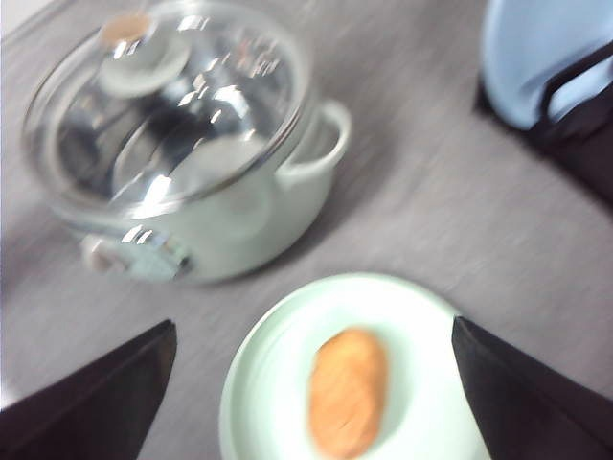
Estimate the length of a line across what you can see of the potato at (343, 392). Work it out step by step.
Actual size ~ 5.2 cm
Opposite edges: (309, 389), (384, 397)
Size in the image = sqrt((384 - 309)**2 + (397 - 389)**2) = 75 px
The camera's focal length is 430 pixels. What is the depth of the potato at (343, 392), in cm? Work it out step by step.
Distance from the camera = focal length * actual size / size in the image = 430 * 5.2 / 75 = 29.8 cm
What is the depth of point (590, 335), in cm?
33.4
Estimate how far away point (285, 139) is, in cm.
30.9
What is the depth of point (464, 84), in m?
0.483
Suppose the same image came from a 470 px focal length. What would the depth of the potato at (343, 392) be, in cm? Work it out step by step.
Distance from the camera = focal length * actual size / size in the image = 470 * 5.2 / 75 = 32.6 cm
